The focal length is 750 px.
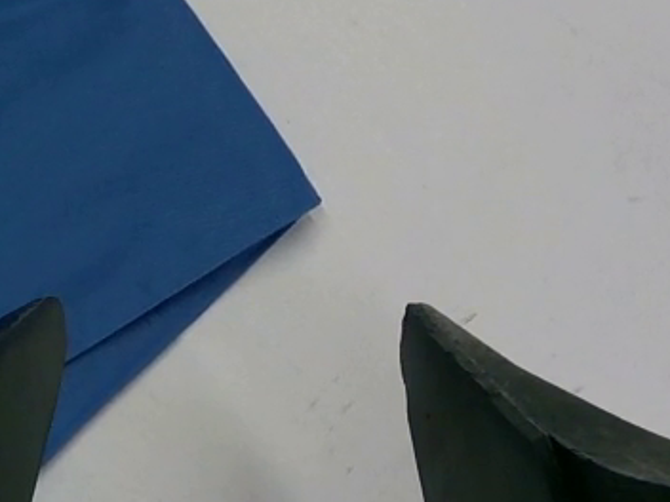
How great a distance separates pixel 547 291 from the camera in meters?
0.340

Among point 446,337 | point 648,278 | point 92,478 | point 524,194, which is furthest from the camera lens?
point 648,278

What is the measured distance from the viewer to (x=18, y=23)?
0.253 m

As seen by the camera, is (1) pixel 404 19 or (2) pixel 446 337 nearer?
(2) pixel 446 337

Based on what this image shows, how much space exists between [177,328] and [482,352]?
16.6 centimetres

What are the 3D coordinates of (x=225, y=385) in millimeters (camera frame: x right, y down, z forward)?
(-40, 48, 268)

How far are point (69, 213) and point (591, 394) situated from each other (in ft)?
0.768

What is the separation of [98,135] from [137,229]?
37 millimetres

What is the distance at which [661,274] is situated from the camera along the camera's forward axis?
1.220ft

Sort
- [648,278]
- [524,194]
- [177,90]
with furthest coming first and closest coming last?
[648,278] > [524,194] > [177,90]

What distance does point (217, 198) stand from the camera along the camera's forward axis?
277 millimetres

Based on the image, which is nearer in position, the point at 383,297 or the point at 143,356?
the point at 143,356

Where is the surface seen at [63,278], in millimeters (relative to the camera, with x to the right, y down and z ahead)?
(-92, 9, 247)

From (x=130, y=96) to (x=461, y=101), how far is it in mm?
148

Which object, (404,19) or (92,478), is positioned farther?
(404,19)

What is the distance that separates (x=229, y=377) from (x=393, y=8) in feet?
0.573

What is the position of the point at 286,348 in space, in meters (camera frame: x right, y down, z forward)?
(-0.019, 0.036, 0.281)

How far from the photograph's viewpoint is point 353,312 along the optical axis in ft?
0.970

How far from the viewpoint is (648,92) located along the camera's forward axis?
389mm

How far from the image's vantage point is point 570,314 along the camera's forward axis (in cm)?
34.3

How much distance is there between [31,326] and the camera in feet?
0.410

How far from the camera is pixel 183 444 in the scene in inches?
10.17
